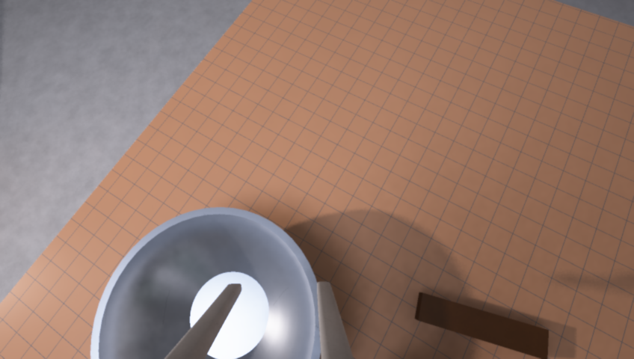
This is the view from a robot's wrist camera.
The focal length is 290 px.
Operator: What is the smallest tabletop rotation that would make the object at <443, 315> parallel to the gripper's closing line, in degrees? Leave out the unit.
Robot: 17
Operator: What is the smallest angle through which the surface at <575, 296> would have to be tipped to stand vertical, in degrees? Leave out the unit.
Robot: 90
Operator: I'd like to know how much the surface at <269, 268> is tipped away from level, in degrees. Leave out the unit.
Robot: 38
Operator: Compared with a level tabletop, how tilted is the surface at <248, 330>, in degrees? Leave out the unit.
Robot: 0
